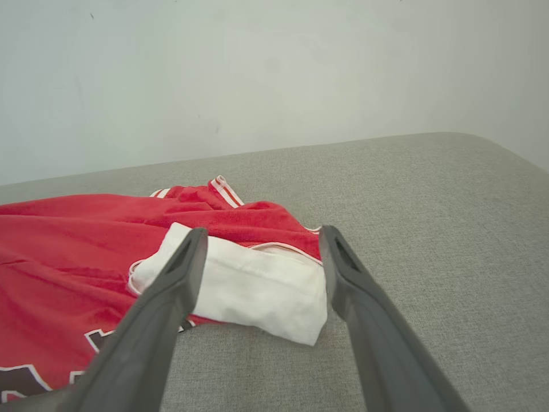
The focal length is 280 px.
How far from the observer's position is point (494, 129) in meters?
0.617

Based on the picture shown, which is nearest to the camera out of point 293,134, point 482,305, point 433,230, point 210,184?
point 482,305

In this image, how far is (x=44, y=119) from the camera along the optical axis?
2.036ft

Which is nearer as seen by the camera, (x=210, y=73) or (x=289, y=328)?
(x=289, y=328)

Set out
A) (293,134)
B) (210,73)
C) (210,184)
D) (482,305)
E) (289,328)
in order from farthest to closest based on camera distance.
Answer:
1. (293,134)
2. (210,73)
3. (210,184)
4. (482,305)
5. (289,328)

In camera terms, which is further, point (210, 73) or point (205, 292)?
point (210, 73)

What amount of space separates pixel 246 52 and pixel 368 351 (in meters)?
0.597

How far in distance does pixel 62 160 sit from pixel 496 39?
37.90 inches

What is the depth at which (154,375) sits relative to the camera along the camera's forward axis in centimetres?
6.1

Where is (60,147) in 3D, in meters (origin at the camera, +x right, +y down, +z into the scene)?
(-0.500, -0.138, 0.652)

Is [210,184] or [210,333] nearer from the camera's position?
[210,333]

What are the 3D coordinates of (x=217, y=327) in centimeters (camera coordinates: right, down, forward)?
(-4.2, 9.0, 20.1)

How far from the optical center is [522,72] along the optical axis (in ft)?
1.835

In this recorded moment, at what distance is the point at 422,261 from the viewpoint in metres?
0.229

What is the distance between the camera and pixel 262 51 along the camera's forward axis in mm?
556

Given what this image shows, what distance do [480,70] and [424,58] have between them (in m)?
0.122

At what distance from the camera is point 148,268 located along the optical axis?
7.68 inches

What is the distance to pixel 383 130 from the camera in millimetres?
624

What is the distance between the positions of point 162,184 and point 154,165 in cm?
9.5

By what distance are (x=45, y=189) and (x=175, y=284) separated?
48.4 cm

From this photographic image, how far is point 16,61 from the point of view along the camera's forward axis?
0.563 m

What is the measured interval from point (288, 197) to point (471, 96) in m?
0.519

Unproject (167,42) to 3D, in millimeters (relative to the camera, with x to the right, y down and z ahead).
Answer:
(-204, -311, 550)
